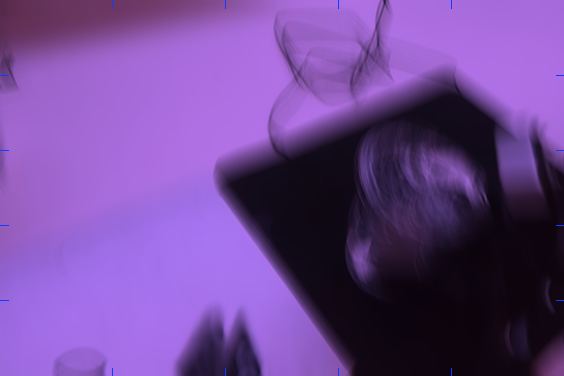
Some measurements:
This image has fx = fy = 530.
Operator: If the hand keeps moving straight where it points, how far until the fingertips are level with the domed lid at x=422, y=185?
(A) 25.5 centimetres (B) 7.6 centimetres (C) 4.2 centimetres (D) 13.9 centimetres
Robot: (A)
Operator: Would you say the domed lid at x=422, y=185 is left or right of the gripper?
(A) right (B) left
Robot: (A)
